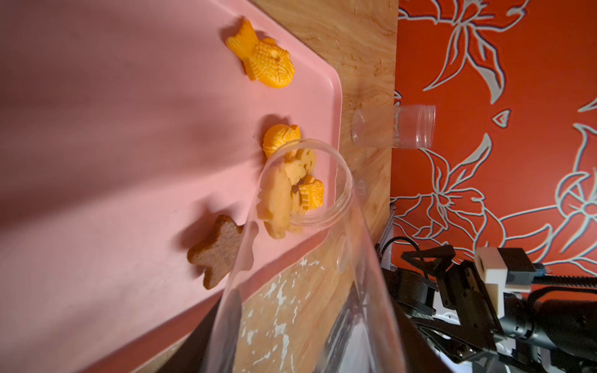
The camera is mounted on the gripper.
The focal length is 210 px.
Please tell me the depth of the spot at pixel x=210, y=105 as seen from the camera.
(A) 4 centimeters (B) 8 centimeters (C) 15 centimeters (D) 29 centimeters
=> C
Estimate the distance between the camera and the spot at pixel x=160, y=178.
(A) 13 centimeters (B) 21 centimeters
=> A
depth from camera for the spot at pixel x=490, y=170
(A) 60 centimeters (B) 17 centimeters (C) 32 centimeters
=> A
